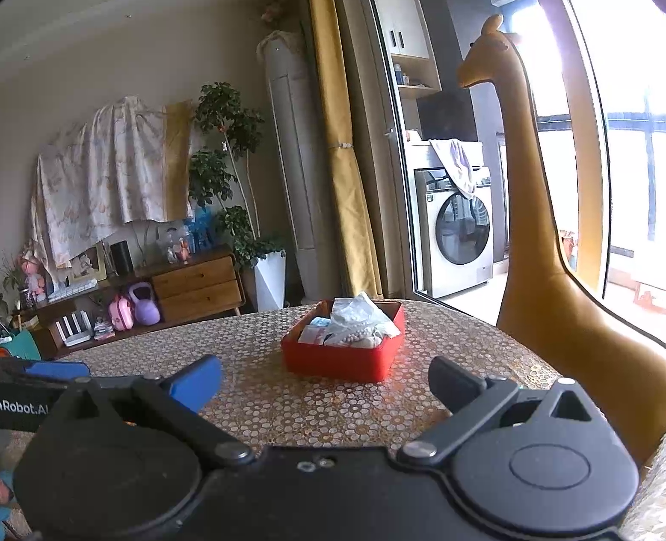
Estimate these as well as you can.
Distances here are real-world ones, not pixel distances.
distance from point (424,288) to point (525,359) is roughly 1.56 m
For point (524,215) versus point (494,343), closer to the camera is point (494,343).
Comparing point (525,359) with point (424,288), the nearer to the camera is point (525,359).
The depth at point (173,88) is 1.69 m.
